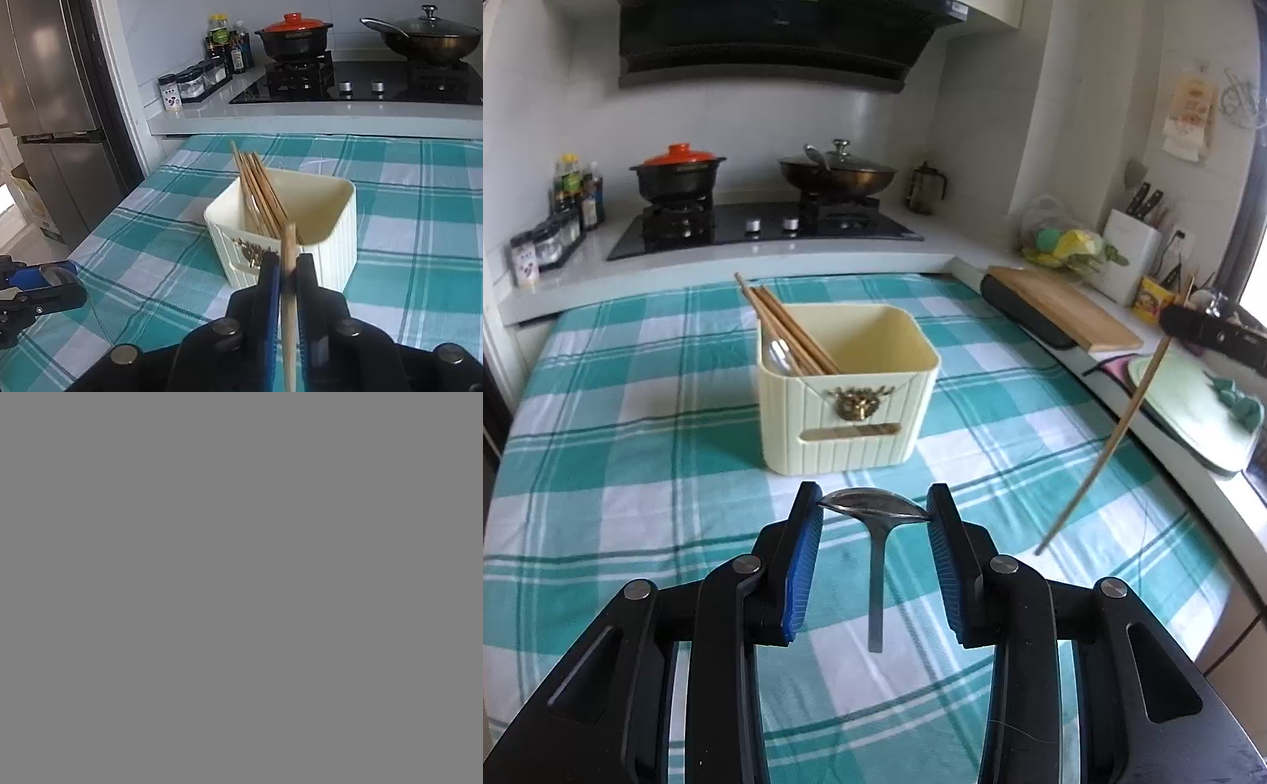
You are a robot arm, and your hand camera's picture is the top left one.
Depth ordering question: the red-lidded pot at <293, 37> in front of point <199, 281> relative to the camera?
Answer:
No.
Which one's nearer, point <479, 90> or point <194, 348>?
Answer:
Point <194, 348>.
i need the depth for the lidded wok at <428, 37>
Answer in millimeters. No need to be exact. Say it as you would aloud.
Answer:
Six hundred sixty-four millimetres.
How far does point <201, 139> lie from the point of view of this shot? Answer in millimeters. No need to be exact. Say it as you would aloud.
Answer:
Eight hundred ninety-five millimetres.
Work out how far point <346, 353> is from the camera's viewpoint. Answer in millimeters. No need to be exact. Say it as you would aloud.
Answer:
Seventy-three millimetres.
